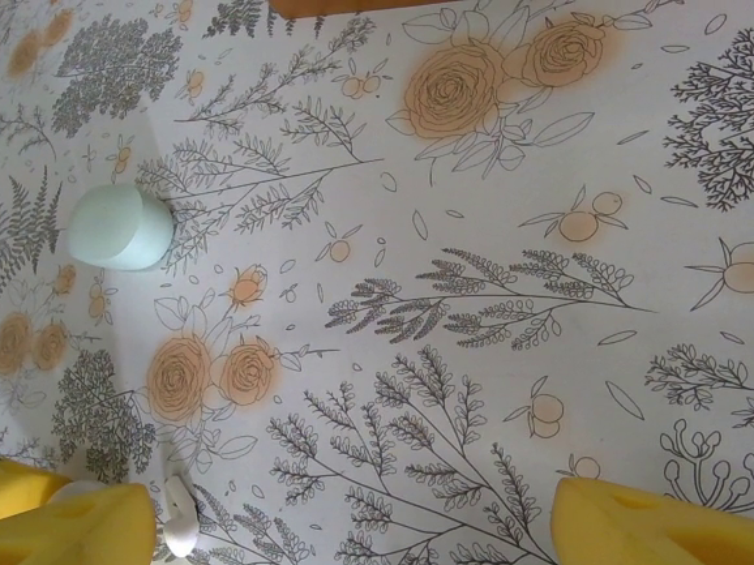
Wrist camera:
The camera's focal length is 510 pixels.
**In the wrist image, what vertical offset does the earbud located at 178,516 have from the end effector's pointing axis in cm? Reply in plain English.**
About 9.6 centimeters down.

**Does the end effector have to travel left to line up with the mint case located at 120,225?**
yep

**Which side of the fingers is the earbud located at 178,516 on, and how far over in cm? Reply in plain English.**
Maybe 7.2 centimeters left.

**Is the mint case located at 120,225 beyond where the jaws end up after a 30 centimeters advance along their pointing direction?**
nope

**How far does the hand have to reach forward to get level with the earbud located at 178,516 in cm? Reply in plain English.**
About 8.9 centimeters.

